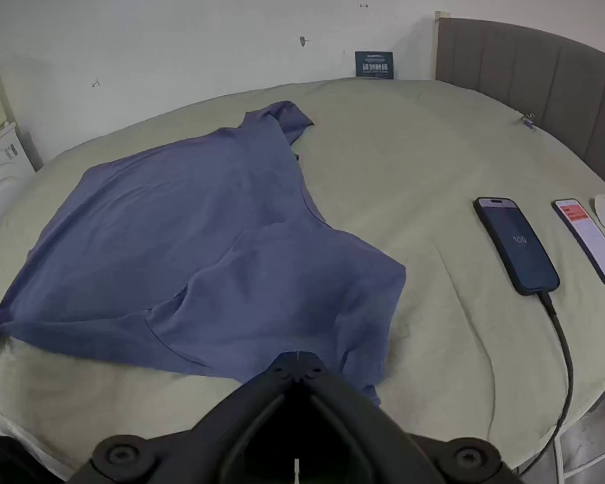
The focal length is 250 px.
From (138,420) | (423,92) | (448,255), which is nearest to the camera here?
(138,420)

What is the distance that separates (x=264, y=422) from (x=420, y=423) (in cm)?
14.5

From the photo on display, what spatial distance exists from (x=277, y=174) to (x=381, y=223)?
0.160 meters

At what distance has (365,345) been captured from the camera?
172mm

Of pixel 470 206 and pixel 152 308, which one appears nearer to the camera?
pixel 152 308

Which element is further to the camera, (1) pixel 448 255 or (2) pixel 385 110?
(2) pixel 385 110

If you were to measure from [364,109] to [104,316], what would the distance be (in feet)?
2.064

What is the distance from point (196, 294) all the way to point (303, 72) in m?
1.059

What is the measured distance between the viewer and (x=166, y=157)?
0.441 metres

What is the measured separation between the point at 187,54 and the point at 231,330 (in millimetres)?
1128

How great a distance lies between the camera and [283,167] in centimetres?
35.0

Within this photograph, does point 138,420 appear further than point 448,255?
No

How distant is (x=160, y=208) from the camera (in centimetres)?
32.5

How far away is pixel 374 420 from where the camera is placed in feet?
0.191

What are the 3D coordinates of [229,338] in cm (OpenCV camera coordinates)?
(-5.8, 7.6, 18.5)

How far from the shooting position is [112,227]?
1.021 feet

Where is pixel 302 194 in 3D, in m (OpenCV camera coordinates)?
(0.000, -0.060, 0.310)

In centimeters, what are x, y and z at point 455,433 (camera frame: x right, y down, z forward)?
(11.3, 14.2, 12.8)

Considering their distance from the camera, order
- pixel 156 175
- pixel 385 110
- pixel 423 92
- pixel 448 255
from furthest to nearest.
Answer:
pixel 423 92
pixel 385 110
pixel 156 175
pixel 448 255

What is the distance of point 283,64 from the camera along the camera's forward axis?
0.890 m

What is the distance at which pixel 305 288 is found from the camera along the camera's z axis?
0.663ft

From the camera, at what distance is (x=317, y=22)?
2.535 feet
